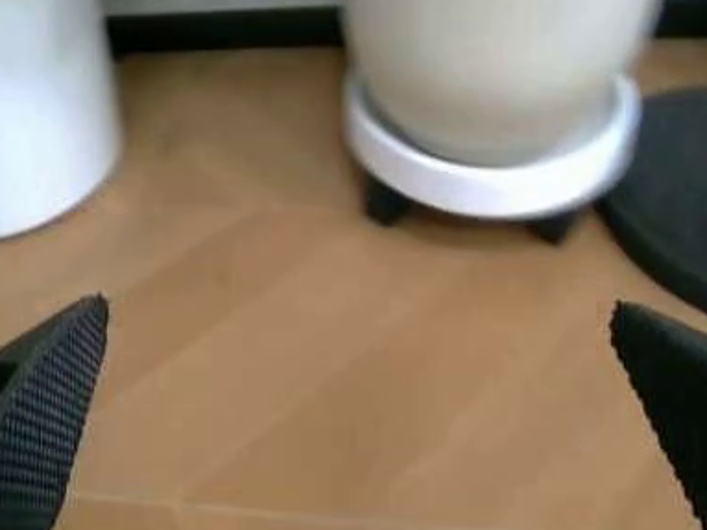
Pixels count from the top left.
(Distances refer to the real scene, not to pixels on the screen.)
pixel <301, 287> to pixel <224, 410> straight line = 17.3 centimeters
pixel <436, 309>/pixel <272, 194> closer to camera = pixel <436, 309>
which farther pixel <368, 194> or pixel <484, 183> = pixel <368, 194>
more distant of pixel <224, 410> / pixel <359, 58> = pixel <359, 58>
